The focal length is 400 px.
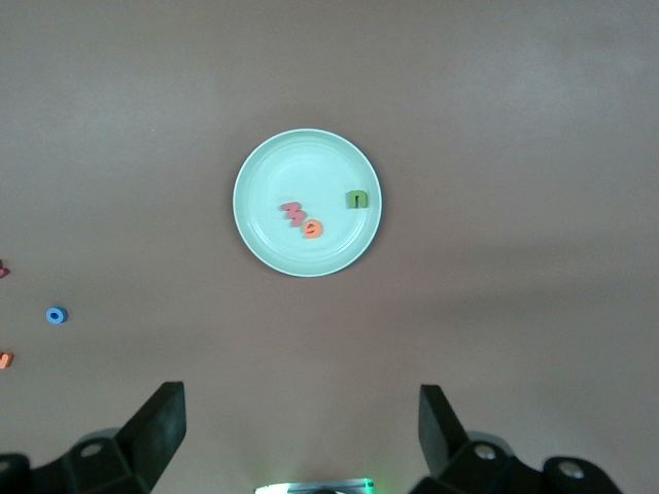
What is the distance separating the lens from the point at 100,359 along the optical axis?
603 mm

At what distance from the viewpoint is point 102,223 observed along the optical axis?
0.559 metres

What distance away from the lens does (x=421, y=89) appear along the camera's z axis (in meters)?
0.526

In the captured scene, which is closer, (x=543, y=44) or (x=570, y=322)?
(x=543, y=44)

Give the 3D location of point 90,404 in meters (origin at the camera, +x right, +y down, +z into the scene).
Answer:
(-0.380, 0.246, 0.620)

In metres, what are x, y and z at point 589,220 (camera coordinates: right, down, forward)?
(0.367, -0.040, 0.564)

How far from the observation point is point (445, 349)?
1.977 ft

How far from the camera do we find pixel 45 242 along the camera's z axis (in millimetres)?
564

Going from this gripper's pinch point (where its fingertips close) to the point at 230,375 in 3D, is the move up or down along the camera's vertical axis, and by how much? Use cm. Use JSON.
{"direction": "down", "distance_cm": 13.5}

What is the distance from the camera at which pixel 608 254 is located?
57.5 centimetres

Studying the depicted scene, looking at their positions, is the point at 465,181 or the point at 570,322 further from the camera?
the point at 570,322

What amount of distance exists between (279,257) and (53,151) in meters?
0.340

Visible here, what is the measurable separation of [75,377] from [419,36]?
70.2cm

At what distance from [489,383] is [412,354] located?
13.2 cm

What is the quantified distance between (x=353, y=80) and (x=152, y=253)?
36.8 cm

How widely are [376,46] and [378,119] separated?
0.092 metres

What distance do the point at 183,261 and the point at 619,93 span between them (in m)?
0.642

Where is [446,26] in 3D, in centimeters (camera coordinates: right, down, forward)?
(14.7, -28.7, 51.0)

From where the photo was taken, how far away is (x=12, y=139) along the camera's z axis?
1.752 feet

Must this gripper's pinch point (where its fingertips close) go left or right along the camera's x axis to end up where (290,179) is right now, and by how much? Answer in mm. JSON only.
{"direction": "left", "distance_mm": 45}

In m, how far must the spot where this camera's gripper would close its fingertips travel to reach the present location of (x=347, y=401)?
0.492

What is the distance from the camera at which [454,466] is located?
0.100m

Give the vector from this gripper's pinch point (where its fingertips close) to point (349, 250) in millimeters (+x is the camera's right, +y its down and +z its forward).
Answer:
(35, -57, 392)

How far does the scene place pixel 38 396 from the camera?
0.616m
